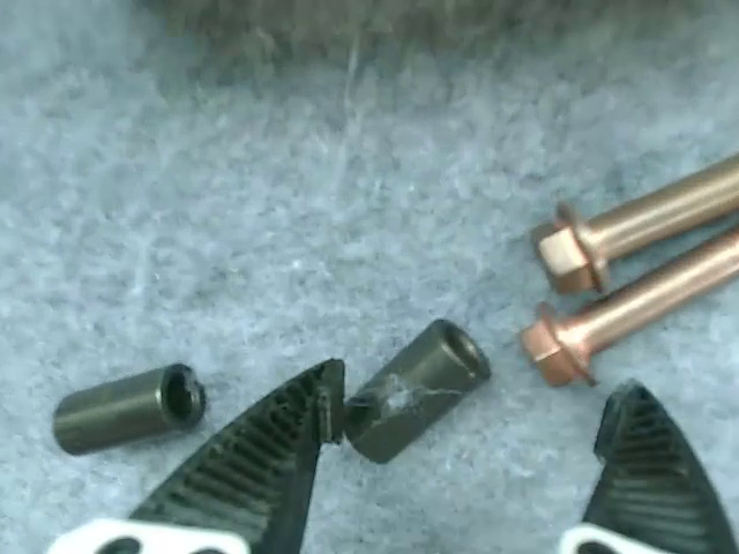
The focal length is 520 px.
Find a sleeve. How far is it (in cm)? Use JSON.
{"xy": [418, 391], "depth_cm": 11.7}
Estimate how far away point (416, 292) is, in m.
0.123
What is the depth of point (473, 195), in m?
0.114
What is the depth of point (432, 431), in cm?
13.3
